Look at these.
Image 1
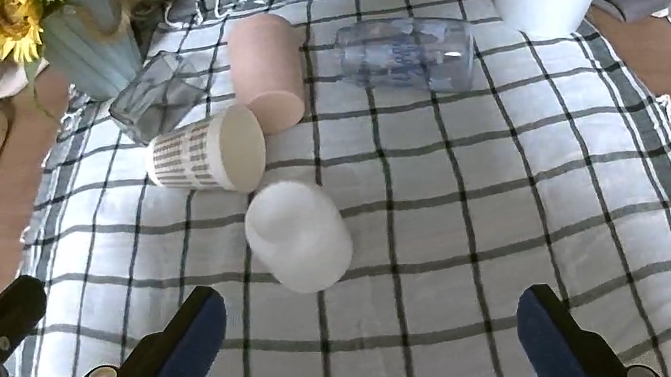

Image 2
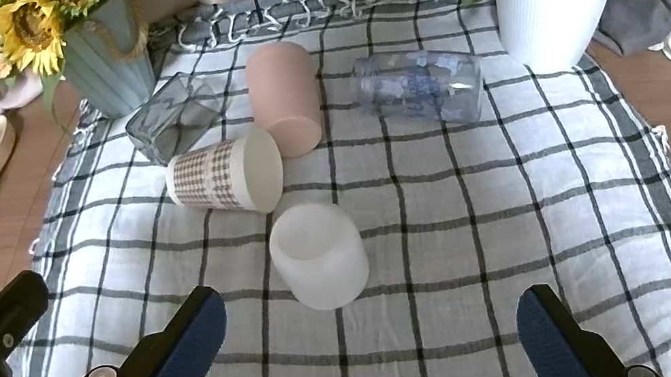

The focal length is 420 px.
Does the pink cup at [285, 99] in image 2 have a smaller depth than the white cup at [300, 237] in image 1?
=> No
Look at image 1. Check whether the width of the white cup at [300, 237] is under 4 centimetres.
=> No
